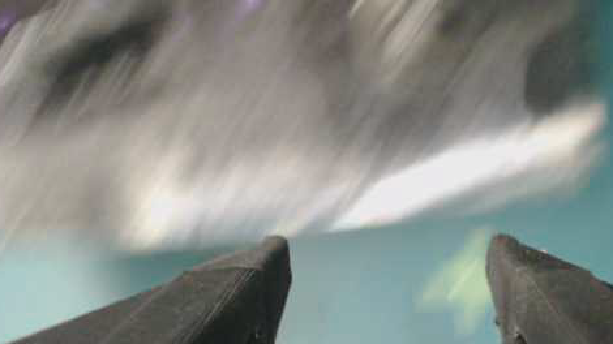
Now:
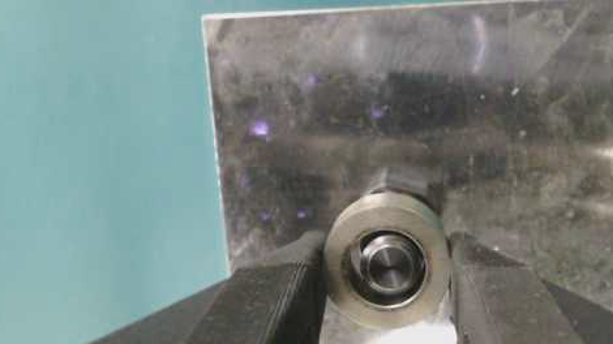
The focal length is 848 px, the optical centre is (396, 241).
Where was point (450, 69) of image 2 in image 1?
out of view
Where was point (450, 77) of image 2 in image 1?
out of view
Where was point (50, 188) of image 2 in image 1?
out of view
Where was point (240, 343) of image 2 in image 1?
on the gripper
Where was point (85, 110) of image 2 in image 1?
out of view
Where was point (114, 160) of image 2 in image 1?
out of view
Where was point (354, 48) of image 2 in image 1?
out of view
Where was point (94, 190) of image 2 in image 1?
out of view
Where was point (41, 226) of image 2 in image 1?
out of view
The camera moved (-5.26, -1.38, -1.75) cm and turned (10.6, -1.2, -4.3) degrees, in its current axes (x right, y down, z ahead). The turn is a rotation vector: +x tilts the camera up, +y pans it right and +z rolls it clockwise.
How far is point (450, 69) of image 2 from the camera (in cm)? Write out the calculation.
In image 1: out of view, so can't triangulate
Estimated depth ≈ 20.2 cm
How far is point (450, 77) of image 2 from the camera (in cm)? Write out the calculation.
In image 1: out of view, so can't triangulate
Estimated depth ≈ 20.2 cm
